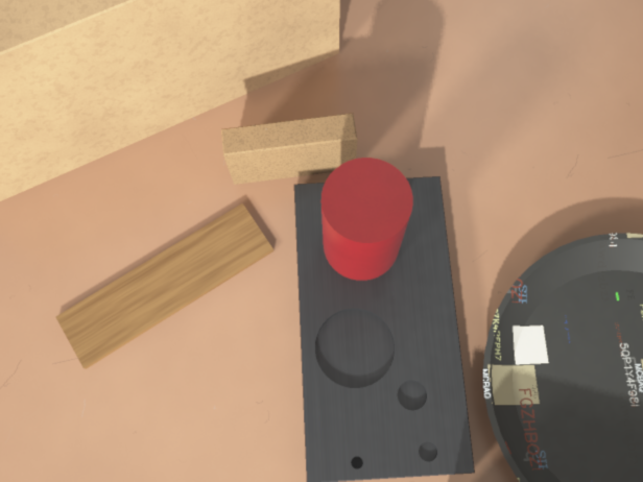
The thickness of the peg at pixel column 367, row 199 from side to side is 4 centimeters.
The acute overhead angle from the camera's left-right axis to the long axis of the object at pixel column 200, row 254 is 33°.
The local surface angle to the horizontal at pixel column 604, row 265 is 34°.
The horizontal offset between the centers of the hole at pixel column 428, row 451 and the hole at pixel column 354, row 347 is 6 centimeters.
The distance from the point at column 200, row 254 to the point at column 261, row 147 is 7 centimeters.
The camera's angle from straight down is 17°.
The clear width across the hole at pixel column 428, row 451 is 1 centimeter.
